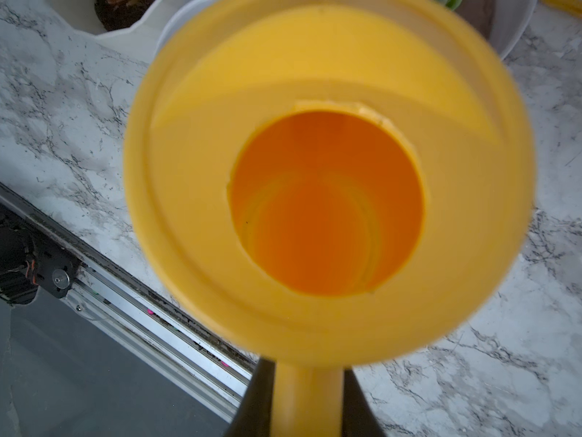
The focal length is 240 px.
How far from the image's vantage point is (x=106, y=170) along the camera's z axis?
1.156 ft

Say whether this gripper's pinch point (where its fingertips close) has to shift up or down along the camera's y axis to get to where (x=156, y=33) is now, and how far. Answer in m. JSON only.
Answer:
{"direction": "up", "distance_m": 0.188}

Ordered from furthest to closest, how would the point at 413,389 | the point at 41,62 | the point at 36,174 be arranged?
1. the point at 36,174
2. the point at 41,62
3. the point at 413,389

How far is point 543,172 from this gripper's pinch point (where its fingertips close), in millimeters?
323

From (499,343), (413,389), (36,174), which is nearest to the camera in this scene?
(499,343)

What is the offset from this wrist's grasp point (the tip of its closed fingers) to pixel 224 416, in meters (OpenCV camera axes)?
(-0.106, 0.227, 0.277)

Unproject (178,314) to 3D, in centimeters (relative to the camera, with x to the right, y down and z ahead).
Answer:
(-17.1, 13.5, 37.6)

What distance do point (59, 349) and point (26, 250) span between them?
16.5 centimetres

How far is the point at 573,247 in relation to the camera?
259 mm

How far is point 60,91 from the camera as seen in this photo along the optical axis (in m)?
0.35

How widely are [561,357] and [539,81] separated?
11.44 inches

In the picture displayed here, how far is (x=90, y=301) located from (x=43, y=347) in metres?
0.14

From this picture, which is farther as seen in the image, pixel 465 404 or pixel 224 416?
pixel 224 416

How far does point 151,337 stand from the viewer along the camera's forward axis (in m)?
0.38

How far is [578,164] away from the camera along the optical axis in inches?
9.75

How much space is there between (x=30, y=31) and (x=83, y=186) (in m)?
0.20

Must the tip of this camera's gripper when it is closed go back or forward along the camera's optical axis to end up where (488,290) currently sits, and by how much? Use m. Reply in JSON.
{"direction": "back", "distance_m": 0.036}

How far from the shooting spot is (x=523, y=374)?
28.8 centimetres

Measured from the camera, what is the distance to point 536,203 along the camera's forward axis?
260mm

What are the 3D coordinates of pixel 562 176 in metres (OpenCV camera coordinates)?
(0.289, -0.041, 0.252)

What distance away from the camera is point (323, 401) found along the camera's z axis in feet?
0.19

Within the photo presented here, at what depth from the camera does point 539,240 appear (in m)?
0.26

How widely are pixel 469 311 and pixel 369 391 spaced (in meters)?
0.34

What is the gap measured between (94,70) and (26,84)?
4.52 inches

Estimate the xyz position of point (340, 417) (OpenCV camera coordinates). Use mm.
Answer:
(12, 44, 58)

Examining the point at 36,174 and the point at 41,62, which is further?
the point at 36,174

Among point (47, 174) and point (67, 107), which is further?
point (47, 174)
